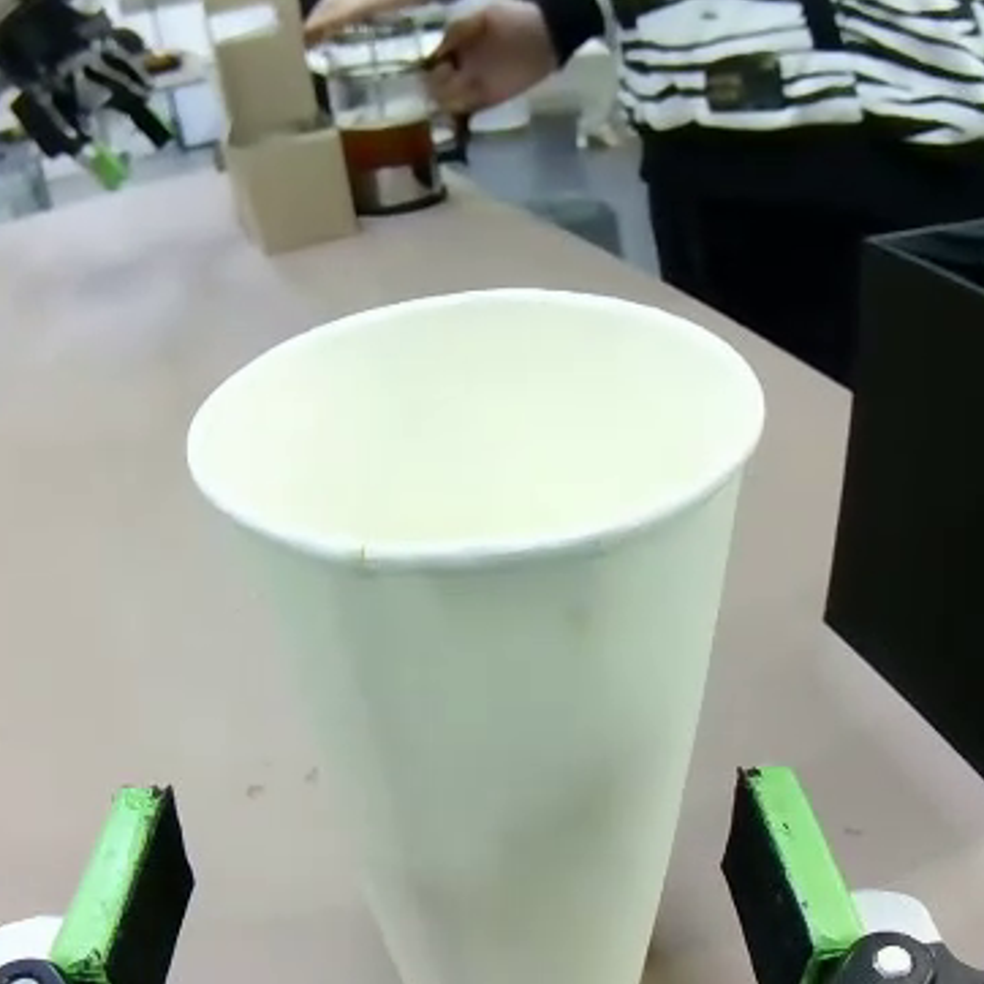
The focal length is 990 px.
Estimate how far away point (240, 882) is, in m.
0.277
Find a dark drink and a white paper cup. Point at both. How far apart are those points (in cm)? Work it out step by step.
Dark drink: at (390, 150), depth ≈ 81.9 cm
White paper cup: at (506, 667), depth ≈ 13.0 cm
Gap in the image plane ≈ 36.4 cm
Depth gap = 81.9 - 13.0 = 68.9 cm
Straight-line distance = √(gap in the image plane² + depth gap²) = √(36.4² + 68.9²) = 77.9 cm
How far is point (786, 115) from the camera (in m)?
0.582
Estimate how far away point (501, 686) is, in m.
0.132
